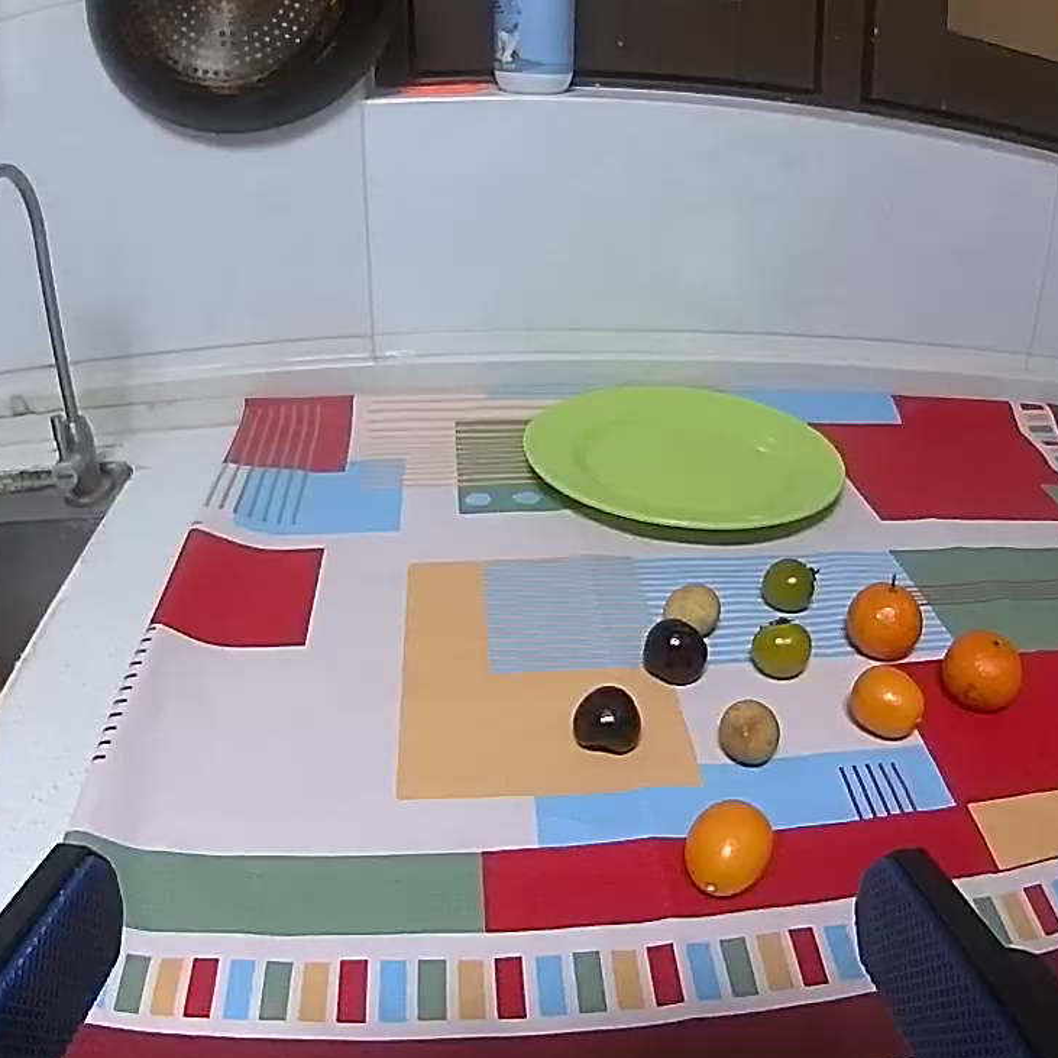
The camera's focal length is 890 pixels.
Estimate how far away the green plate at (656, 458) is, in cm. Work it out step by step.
Actual size ~ 21.9 cm
Edges: (525, 441), (844, 476)
Apparent size = sqrt((844 - 525)**2 + (476 - 441)**2) = 321 px
Depth = focal length * actual size / apparent size = 890 * 21.9 / 321 = 60.7 cm
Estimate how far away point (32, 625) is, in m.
0.64
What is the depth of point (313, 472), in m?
0.60
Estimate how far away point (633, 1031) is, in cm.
26.5
